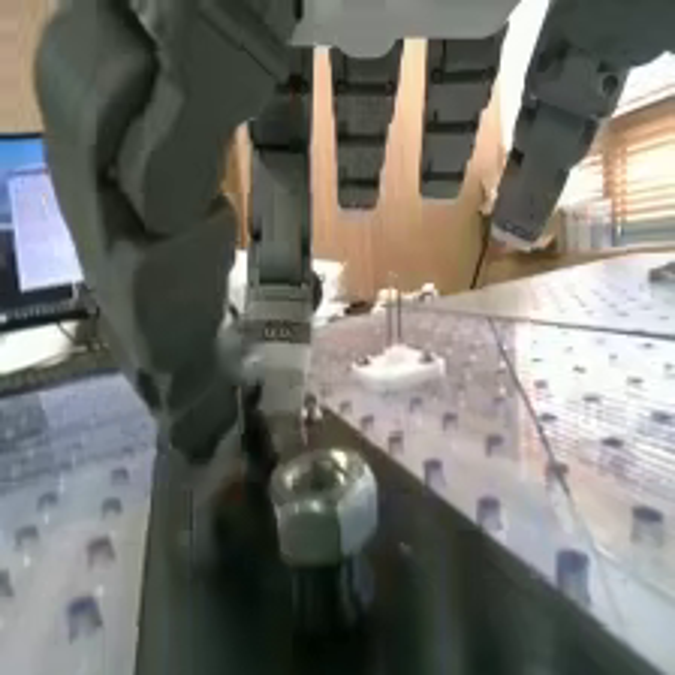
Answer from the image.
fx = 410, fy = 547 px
Distance of the nut at <323, 501> from the lens in centimeters? Round it. Just the number. 7
Find the true width of the nut at <323, 501>. Report lengths in centimeters. Round it. Just the number. 2
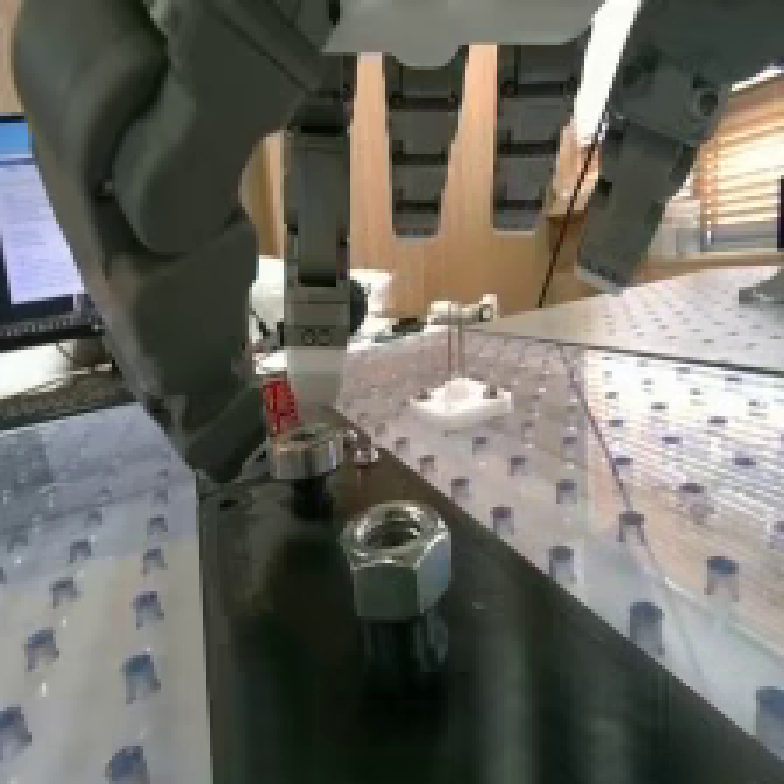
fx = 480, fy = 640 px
Distance of the nut at <397, 558> from the lens in centimeters? Round it. Just the number. 8
